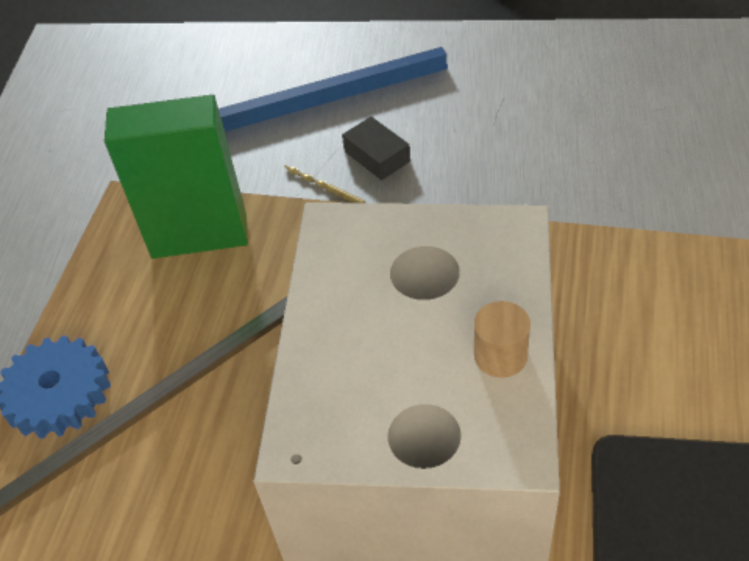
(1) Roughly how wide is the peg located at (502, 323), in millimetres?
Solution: About 20 millimetres.
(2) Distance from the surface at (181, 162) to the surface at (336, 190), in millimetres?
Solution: About 97 millimetres.
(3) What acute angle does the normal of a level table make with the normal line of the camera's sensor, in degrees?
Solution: About 39°.
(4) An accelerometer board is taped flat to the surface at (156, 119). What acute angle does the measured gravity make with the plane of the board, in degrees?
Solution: About 90°.
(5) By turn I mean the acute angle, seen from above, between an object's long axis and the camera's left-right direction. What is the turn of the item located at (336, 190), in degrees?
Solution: About 36°.
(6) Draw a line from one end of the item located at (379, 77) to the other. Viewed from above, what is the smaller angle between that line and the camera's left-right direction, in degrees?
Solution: About 20°.
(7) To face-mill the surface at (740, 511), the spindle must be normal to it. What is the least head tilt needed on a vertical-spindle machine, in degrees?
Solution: About 0°.
